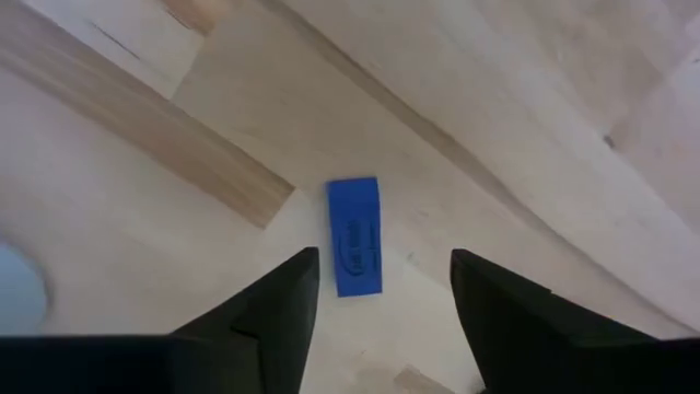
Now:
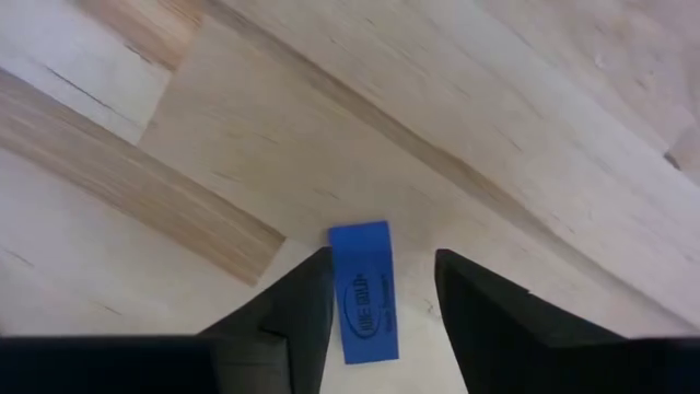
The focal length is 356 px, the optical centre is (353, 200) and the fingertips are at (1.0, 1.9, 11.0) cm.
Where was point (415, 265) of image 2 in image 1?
[399, 216]
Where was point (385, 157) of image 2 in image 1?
[379, 123]
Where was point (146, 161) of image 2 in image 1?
[175, 113]
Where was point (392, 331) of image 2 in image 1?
[377, 269]
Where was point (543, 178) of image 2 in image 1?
[509, 151]
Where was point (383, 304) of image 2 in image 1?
[370, 247]
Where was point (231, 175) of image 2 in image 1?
[250, 132]
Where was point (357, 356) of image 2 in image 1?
[347, 290]
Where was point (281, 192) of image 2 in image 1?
[292, 148]
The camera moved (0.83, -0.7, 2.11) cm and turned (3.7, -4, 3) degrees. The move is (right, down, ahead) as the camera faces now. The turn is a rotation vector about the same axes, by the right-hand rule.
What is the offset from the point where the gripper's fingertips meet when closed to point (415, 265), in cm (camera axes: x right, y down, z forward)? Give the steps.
Same point in image 1: (399, 216)
Lens distortion: small
With the camera's turn undone = (399, 216) rotated by (-3.7, 4, -3) degrees = (426, 236)
Disparity in y = 236 - 265 = -29 px
Pixels from centre = 236 - 200 = 36 px
Depth = (focal length * move down - pixels from centre * move ahead) / disparity = (356 * (-0.7) - 36 * 2.11) / (-29) = (-249.2 - 75.96) / (-29) = -325.16 / (-29) = 11.2 cm
Right of the camera = (x - centre x) * depth / focal length = (415 - 353) * 11.2 / 356 = 2.0 cm
Down from the camera = (y - centre y) * depth / focal length = (265 - 200) * 11.2 / 356 = 2.0 cm
Offset = (right, down, depth) - fingertips = (2.0, 2.0, 11.2) - (1.0, 1.9, 11.0) = (1.0, 0.1, 0.2) cm
Between the fingers? yes
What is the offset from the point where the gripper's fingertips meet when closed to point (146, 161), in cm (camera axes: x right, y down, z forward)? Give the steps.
Same point in image 1: (175, 113)
Lens distortion: small
With the camera's turn undone = (175, 113) rotated by (-3.7, 4, -3) degrees = (204, 148)
Disparity in x = 204 - 146 = 58 px
Pixels from centre = 204 - 353 = -149 px
Depth = (focal length * move right - pixels from centre * move ahead) / disparity = (356 * 0.83 - (-149) * 2.11) / 58 = (295.48 - (-314.39)) / 58 = 609.87 / 58 = 10.5 cm
Right of the camera = (x - centre x) * depth / focal length = (146 - 353) * 10.5 / 356 = -6.1 cm
Down from the camera = (y - centre y) * depth / focal length = (161 - 200) * 10.5 / 356 = -1.2 cm
Offset = (right, down, depth) - fingertips = (-6.1, -1.2, 10.5) - (1.0, 1.9, 11.0) = (-7.1, -3.1, -0.5) cm
Between the fingers? no
